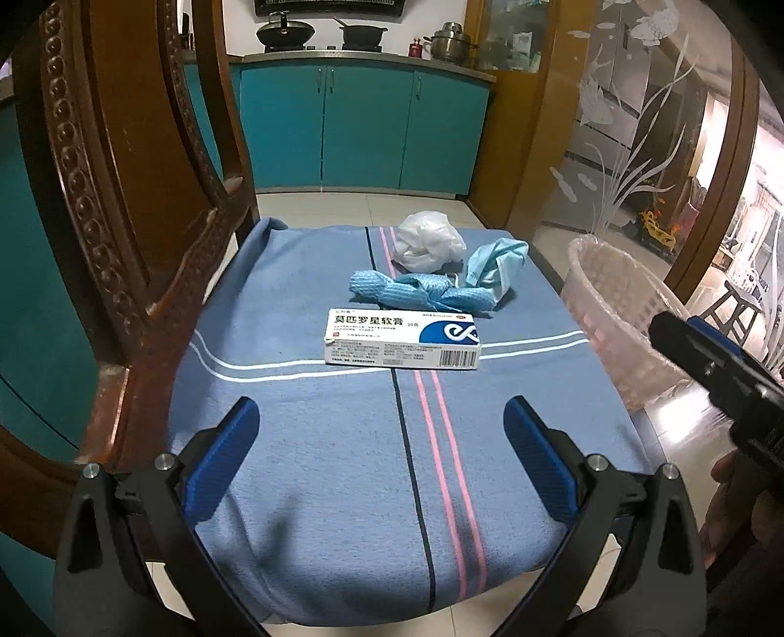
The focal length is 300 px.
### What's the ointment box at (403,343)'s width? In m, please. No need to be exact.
0.05 metres

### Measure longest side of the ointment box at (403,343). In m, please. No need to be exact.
0.13 metres

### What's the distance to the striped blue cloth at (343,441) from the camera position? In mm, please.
199 millimetres

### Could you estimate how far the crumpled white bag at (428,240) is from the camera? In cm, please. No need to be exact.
31 centimetres

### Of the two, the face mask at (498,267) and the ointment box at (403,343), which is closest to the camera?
The ointment box

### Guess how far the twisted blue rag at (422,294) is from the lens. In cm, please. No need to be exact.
28 centimetres

